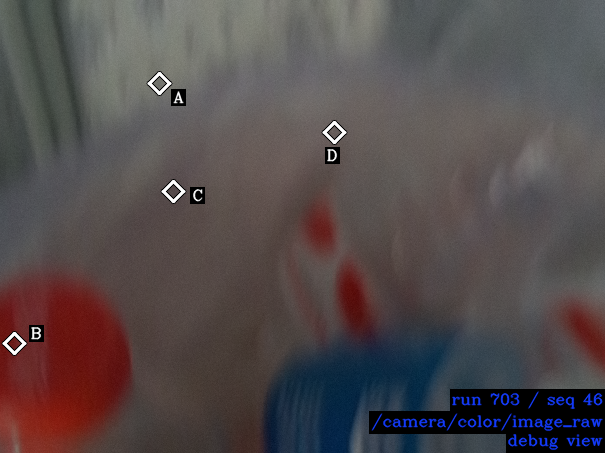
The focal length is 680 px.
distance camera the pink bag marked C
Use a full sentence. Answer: The estimated depth of the pink bag marked C from the camera is 0.221 m.
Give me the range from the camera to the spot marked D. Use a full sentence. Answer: The depth of the spot marked D is 0.244 m.
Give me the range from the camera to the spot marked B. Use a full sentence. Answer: The range from the camera to the spot marked B is 0.126 m.
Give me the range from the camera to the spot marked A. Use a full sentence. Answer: The spot marked A sits 0.558 m from the camera.
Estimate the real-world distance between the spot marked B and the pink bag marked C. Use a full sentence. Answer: The direct distance between the spot marked B and the pink bag marked C works out to 0.101 m.
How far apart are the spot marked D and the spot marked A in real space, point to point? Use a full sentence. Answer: The spot marked D and the spot marked A sit about 0.347 m from each other.
